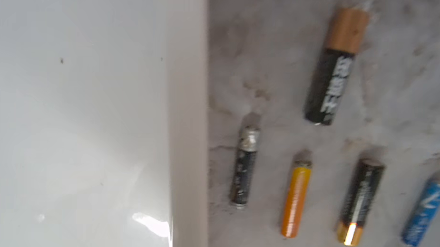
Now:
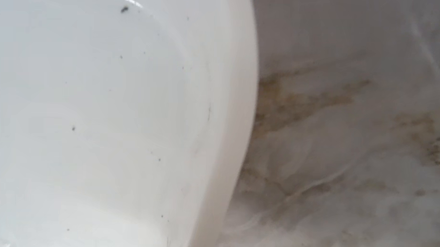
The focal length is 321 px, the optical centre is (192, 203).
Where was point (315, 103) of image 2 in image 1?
out of view
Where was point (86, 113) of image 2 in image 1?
out of view
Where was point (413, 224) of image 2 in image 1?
[294, 8]
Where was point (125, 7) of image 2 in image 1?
out of view
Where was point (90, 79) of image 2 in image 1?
out of view
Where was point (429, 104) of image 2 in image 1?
out of view
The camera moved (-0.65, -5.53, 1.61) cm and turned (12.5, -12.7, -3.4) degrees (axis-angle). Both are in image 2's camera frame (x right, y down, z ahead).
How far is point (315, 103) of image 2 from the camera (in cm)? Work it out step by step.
In image 1: out of view, so can't triangulate
Estimated depth ~ 12.2 cm
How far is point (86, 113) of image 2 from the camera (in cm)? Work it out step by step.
In image 1: out of view, so can't triangulate
Estimated depth ~ 12.6 cm
